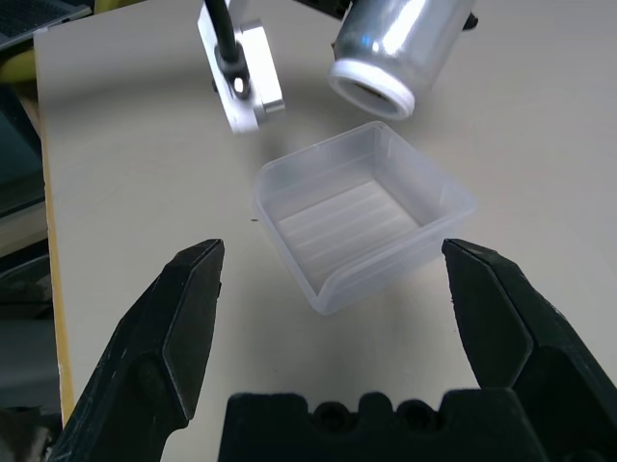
Is point 324,331 nearer than 0.1 metres to the camera or not? Format: JSON
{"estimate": false}
Need depth of point 567,347 from the camera. (Unit: meters) Format: JSON
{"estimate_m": 0.07}
Is it point 127,404 or point 318,282 that's farther from the camera? Format: JSON
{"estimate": "point 318,282"}
Point 507,247 — depth in meters? Format: JSON
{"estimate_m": 0.22}
Find the depth of point 183,334. (Unit: meters) Format: JSON
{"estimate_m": 0.09}
For the log: distance between point 324,331 and point 507,247 in meters? Format: JSON
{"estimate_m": 0.12}
